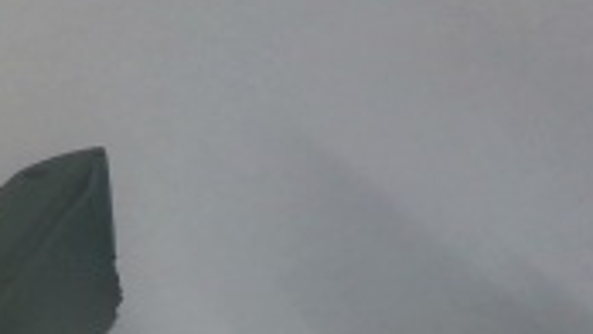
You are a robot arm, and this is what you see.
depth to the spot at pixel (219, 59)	17.1 cm
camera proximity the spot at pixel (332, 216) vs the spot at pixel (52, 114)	The spot at pixel (332, 216)
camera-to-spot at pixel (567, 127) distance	14.6 cm
